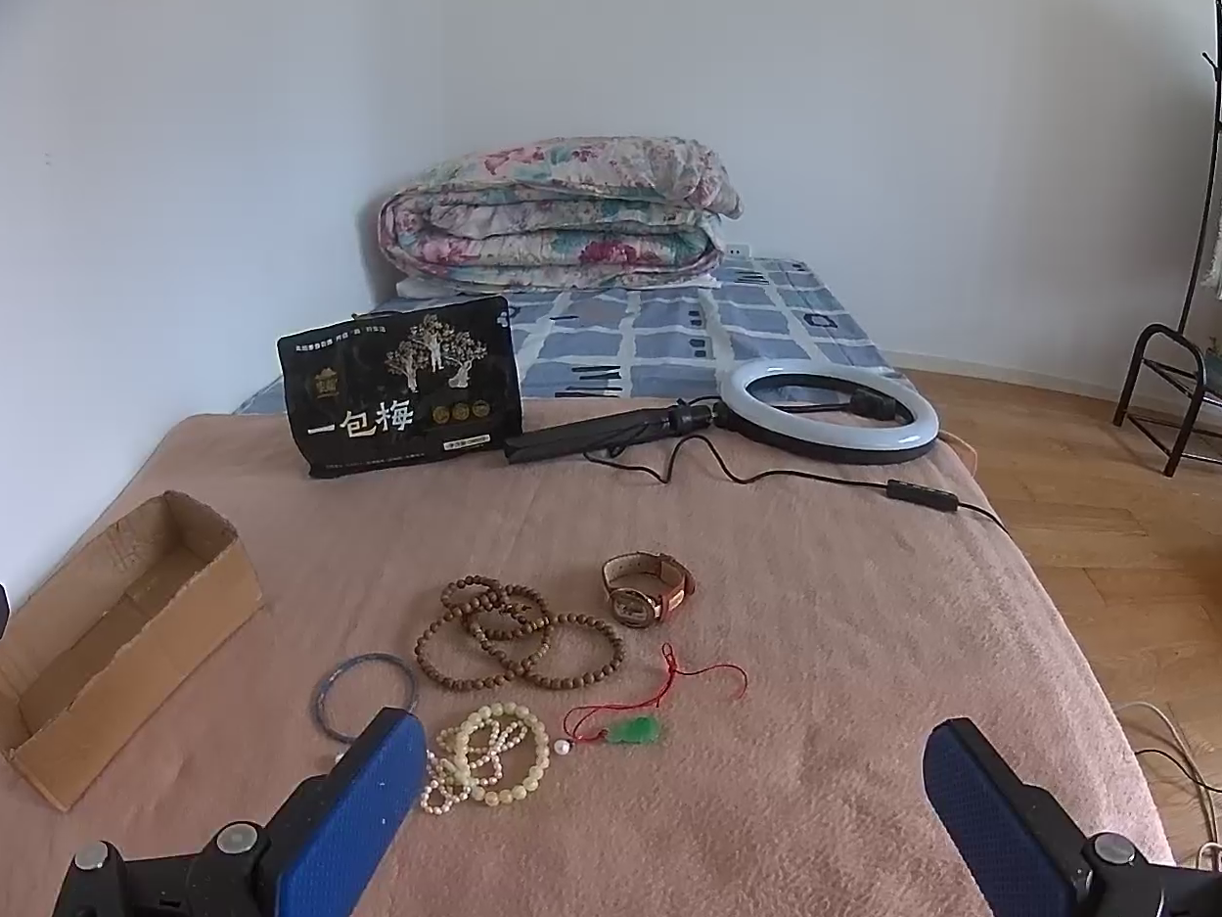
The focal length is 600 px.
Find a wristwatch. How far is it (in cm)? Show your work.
Location: (634, 607)
Edge pixels: (609, 598), (690, 574)
Size in the image = sqrt((690 - 609)^2 + (598 - 574)^2) = 84 px
Physical size ≈ 5.8 cm
Depth = focal length * physical size / size in the image = 600 * 5.8 / 84 = 41.4 cm
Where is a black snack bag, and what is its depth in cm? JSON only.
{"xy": [379, 389], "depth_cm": 51.8}
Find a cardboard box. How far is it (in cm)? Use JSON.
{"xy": [161, 628], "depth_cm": 29.0}
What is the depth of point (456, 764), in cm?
29.2
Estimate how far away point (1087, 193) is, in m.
1.30
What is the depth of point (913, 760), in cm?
30.6
